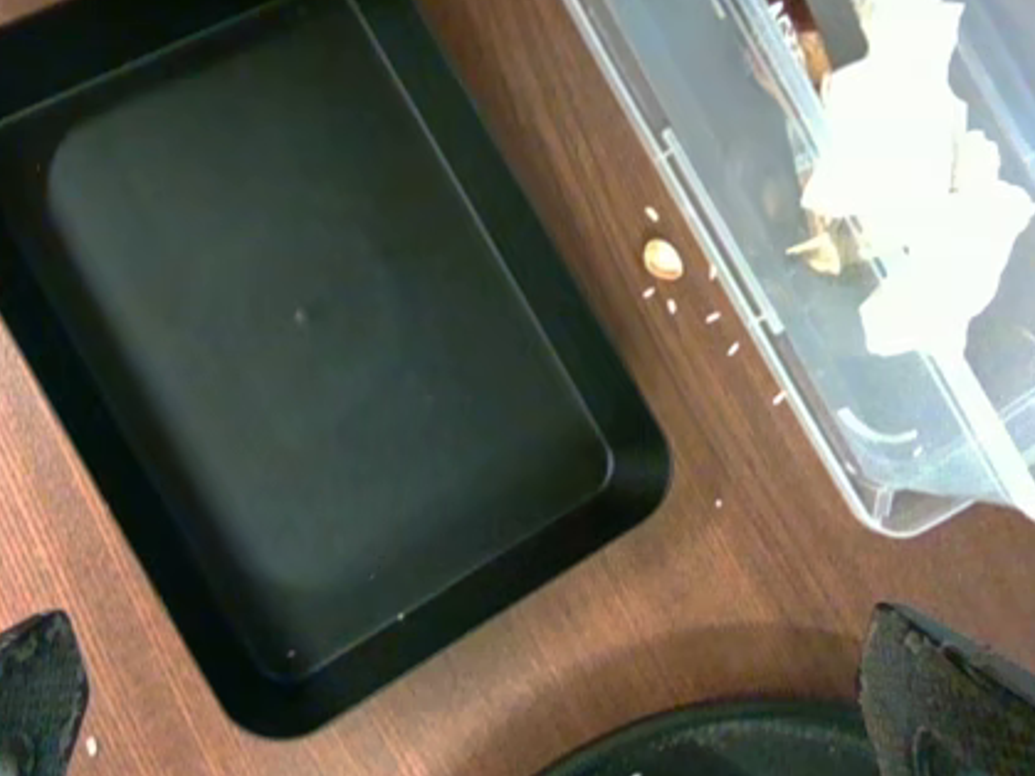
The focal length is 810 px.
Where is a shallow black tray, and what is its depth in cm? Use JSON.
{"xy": [342, 391], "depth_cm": 32.9}
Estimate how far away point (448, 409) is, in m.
0.336
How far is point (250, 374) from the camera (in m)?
0.323
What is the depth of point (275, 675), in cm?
31.1
